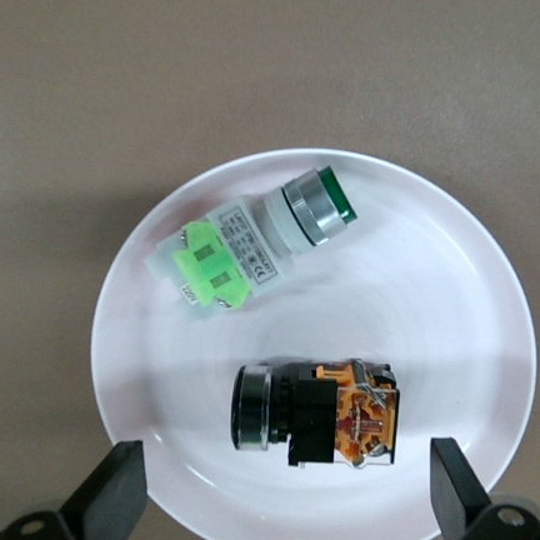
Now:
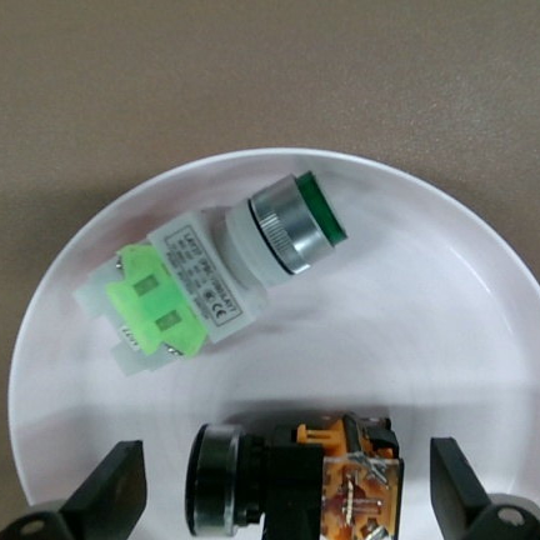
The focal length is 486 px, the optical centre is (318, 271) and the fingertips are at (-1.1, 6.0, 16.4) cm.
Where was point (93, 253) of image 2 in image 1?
[158, 230]
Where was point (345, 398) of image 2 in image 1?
[354, 347]
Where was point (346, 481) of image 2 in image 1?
[355, 407]
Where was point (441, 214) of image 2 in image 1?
[432, 201]
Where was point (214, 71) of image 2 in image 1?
[252, 87]
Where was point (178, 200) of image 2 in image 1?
[223, 189]
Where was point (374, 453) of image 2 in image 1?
[376, 386]
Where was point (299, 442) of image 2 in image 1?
[318, 377]
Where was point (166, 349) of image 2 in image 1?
[218, 302]
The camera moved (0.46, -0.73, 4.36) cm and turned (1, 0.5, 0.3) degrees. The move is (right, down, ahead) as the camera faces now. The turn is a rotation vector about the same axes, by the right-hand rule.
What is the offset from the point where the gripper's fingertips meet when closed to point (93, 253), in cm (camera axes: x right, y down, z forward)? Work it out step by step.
In image 1: (158, 230)
Lens distortion: small
Without the rotation = (158, 230) rotated by (-1, -0.5, -0.3) degrees = (153, 239)
Shift in x = 153 - 93 = 60 px
Pixels from centre = 153 - 318 = -165 px
Depth = (focal length × move right - pixels from centre × move ahead) / shift = (486 × 0.46 - (-165) × 4.36) / 60 = (223.56 - (-719.4)) / 60 = 942.96 / 60 = 15.7 cm
Right of the camera = (x - centre x) × depth / focal length = (93 - 318) × 15.7 / 486 = -7.3 cm
Down from the camera = (y - centre y) × depth / focal length = (253 - 271) × 15.7 / 486 = -0.6 cm
From the fingertips = (right, down, depth) - fingertips = (-7.3, -0.6, 15.7) - (-1.1, 6.0, 16.4) = (-6.2, -6.6, -0.7) cm
Would the fingertips close on that exact spot? no
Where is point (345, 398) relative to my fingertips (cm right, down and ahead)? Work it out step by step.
In image 1: (354, 347)
Lens distortion: small
Without the rotation = (354, 347) rotated by (-1, -0.5, -0.3) degrees = (350, 355)
Shift in y = 355 - 398 = -43 px
Pixels from centre = 355 - 271 = 84 px
Depth = (focal length × move down - pixels from centre × move ahead) / shift = (486 × (-0.73) - 84 × 4.36) / (-43) = (-354.78 - 366.24) / (-43) = -721.02 / (-43) = 16.8 cm
Right of the camera = (x - centre x) × depth / focal length = (345 - 318) × 16.8 / 486 = 0.9 cm
Down from the camera = (y - centre y) × depth / focal length = (398 - 271) × 16.8 / 486 = 4.4 cm
From the fingertips = (right, down, depth) - fingertips = (0.9, 4.4, 16.8) - (-1.1, 6.0, 16.4) = (2.0, -1.6, 0.4) cm
Would the fingertips close on that exact spot? maybe
